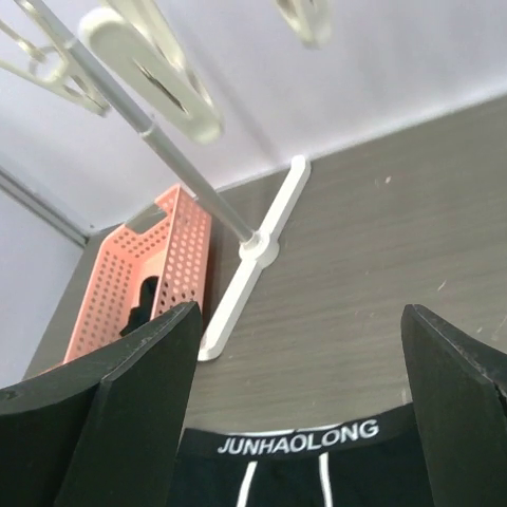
<question>How far should the hand move laterally to line up with the small clip near (127, 36)?</question>
<answer>left 1.9 inches</answer>
<question>How far should the hand move laterally to line up with the underwear?</question>
<answer>right 1.8 inches</answer>
<question>Looking down the gripper's axis, how far ahead of the tips is the underwear?</question>
<answer>2.0 inches</answer>
<question>If I'm looking through this camera, how far away is the small clip near (127, 36)?</question>
<answer>5.2 inches</answer>
